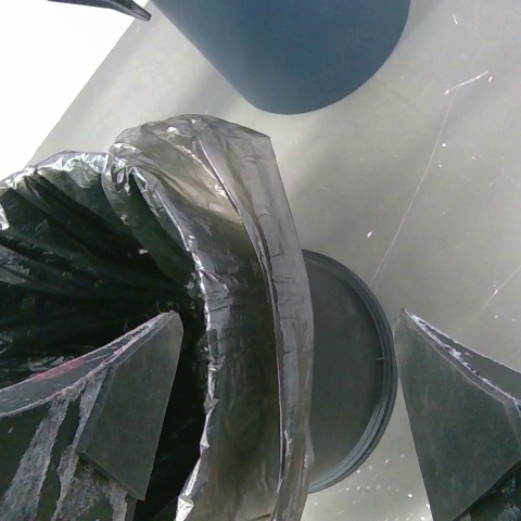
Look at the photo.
Depth-wise, along the approach, the black cylinder seen at (293,56) lies in front of the fingers by thirty-two centimetres.
The Euclidean distance from the gripper fingertips to the trash bin seen at (88,250) is nineteen centimetres.
